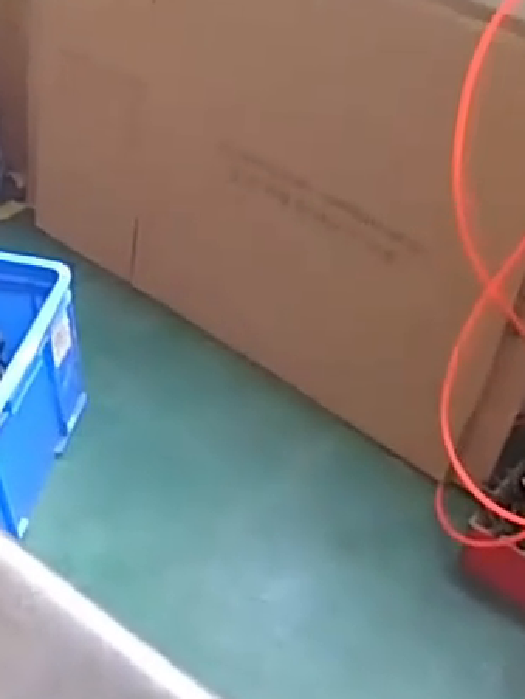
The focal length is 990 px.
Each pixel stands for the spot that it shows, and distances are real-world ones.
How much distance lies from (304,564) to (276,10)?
0.929m

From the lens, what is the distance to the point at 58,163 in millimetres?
2142

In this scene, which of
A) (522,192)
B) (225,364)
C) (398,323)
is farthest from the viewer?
(225,364)

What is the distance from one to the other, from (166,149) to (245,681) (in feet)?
3.335

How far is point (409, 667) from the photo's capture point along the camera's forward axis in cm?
149.3

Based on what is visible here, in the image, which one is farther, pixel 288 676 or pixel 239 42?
pixel 239 42

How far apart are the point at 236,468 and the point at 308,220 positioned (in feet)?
1.570

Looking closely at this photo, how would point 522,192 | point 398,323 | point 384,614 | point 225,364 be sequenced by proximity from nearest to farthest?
point 522,192 < point 384,614 < point 398,323 < point 225,364

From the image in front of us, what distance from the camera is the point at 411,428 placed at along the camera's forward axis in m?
1.782

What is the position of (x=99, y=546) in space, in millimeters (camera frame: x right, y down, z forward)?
(-279, 337, 1668)

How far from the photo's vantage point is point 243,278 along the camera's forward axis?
6.464ft

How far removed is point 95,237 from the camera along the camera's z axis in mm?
2123

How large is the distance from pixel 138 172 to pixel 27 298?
1.442 ft

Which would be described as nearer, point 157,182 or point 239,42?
point 239,42

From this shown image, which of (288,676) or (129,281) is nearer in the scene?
(288,676)

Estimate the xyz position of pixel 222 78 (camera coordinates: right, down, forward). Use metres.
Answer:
(-0.071, -0.476, 1.837)

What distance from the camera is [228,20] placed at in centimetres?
178.3

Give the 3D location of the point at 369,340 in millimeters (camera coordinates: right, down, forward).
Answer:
(196, -14, 1822)

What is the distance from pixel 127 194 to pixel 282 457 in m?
0.641

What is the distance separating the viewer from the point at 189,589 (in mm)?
1638

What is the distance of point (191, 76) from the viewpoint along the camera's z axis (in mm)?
1860

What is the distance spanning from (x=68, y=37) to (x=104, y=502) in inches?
36.03

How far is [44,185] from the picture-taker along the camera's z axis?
218.5 cm
